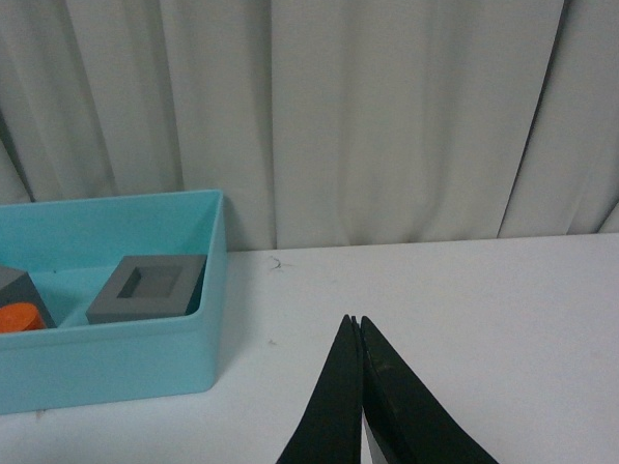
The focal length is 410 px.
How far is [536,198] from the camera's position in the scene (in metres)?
0.554

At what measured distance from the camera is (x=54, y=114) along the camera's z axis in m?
0.456

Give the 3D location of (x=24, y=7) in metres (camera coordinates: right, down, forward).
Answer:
(-0.279, -0.220, 0.399)

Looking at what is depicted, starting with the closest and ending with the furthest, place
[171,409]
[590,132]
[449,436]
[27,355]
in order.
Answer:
1. [449,436]
2. [27,355]
3. [171,409]
4. [590,132]

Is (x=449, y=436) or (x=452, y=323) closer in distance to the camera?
(x=449, y=436)

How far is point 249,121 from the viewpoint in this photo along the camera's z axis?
48.0cm

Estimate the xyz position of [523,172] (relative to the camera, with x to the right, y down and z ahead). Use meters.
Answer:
(0.275, -0.077, 0.530)

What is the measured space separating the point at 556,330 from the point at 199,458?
0.383 metres

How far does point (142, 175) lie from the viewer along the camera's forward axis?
508mm

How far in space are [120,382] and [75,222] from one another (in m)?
0.252

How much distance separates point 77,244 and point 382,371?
0.555 m

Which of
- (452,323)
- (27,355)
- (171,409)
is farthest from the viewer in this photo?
(452,323)

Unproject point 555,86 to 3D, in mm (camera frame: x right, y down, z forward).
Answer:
(275, -163, 460)

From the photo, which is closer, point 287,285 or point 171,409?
point 171,409

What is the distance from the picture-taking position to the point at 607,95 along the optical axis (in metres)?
0.465

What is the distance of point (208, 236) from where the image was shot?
547 mm

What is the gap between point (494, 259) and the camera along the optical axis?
1.826ft

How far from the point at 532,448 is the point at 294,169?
1.201 feet

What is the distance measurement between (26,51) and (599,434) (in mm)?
644

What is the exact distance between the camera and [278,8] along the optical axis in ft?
1.305

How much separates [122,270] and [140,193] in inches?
5.77

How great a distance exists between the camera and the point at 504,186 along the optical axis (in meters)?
0.540

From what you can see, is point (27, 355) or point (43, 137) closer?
point (27, 355)
